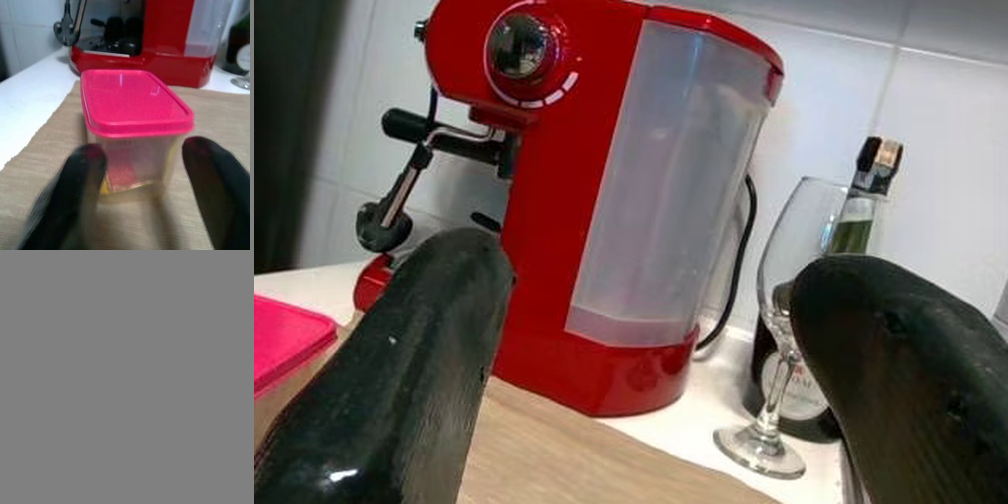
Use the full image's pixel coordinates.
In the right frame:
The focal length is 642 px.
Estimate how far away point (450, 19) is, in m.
0.472
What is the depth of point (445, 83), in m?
0.475
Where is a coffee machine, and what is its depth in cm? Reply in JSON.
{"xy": [589, 178], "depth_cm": 43.8}
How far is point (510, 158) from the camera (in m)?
0.539
